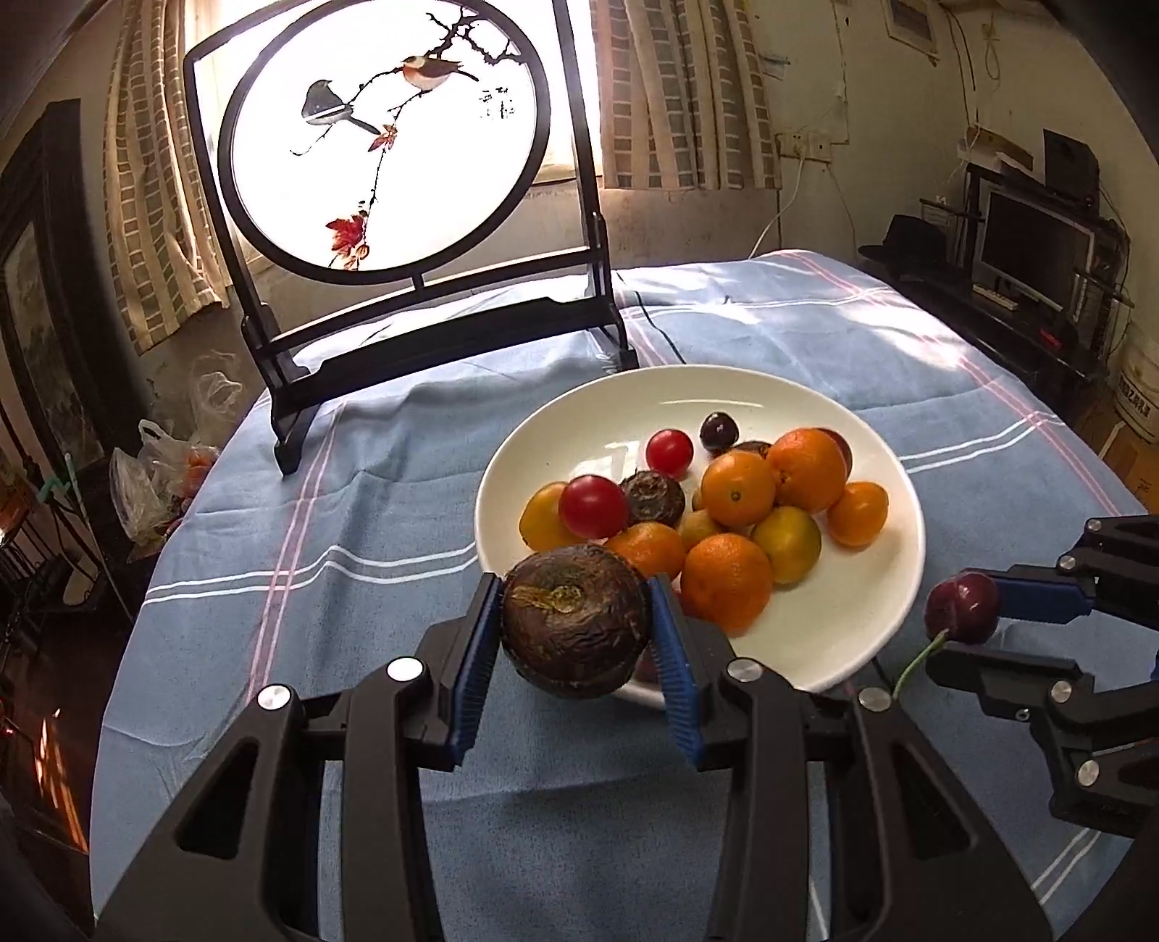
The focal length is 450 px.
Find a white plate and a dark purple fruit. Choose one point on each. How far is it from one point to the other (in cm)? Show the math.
White plate: at (818, 629), depth ≈ 18.3 cm
Dark purple fruit: at (573, 635), depth ≈ 9.8 cm
Difference across the image ≈ 12.5 cm
Depth difference = 18.3 - 9.8 = 8.5 cm
Straight-line distance = √(difference across the image² + depth difference²) = √(12.5² + 8.5²) = 15.1 cm
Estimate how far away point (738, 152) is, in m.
0.745
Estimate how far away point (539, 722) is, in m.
0.174
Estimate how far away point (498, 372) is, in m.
0.433
